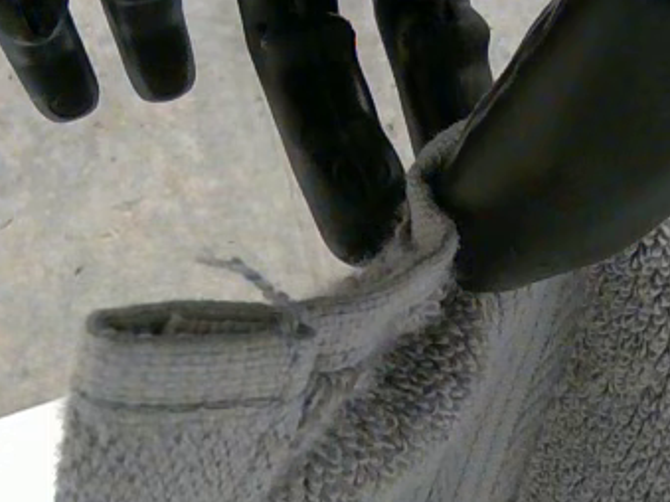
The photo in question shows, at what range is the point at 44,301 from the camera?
66.4 centimetres

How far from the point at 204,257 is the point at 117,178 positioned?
9.9cm

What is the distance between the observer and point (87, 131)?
26.21 inches

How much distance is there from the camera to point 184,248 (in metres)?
0.701

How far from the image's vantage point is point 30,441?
59.2cm

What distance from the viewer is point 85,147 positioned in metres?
0.667

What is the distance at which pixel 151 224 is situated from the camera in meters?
0.690

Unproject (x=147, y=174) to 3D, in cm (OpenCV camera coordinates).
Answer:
(-15.9, -6.4, 68.5)

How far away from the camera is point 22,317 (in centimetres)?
66.0

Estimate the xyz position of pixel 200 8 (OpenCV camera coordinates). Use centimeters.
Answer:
(-11.3, -20.4, 69.0)

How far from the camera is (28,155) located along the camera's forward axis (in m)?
0.652

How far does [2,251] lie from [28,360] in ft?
0.303

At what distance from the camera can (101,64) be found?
66.4 cm

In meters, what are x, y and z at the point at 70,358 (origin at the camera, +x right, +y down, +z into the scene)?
(-0.225, 0.093, 0.676)

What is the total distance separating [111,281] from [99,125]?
0.428ft
